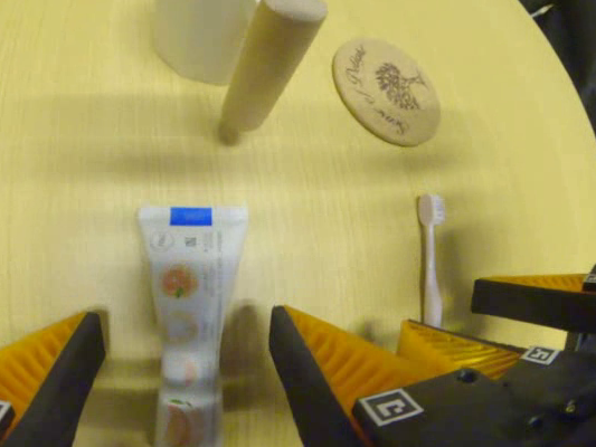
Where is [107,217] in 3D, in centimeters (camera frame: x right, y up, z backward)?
(-9.0, 0.2, -15.5)

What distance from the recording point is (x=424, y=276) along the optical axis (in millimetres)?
229

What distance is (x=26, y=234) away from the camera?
0.444ft

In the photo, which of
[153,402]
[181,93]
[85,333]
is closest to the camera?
[85,333]

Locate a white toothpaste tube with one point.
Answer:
[182, 320]

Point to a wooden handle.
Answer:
(265, 63)

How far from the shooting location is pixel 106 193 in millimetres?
156

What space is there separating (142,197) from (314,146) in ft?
0.349

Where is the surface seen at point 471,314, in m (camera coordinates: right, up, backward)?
(0.140, -0.082, -0.248)

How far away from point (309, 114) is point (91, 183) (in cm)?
13.8

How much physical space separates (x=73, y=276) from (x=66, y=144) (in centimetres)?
7.8

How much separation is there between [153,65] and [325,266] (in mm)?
167

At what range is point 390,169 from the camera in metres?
0.233

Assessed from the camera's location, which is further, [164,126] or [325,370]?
[164,126]

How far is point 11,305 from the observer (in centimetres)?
12.7

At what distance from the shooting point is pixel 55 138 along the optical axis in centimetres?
14.8

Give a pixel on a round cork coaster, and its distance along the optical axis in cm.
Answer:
[386,93], 24.4 cm

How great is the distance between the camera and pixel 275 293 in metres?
0.185

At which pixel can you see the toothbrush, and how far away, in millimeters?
(429,251), 229 millimeters

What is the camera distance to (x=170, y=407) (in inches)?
5.26

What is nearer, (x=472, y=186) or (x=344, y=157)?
(x=344, y=157)
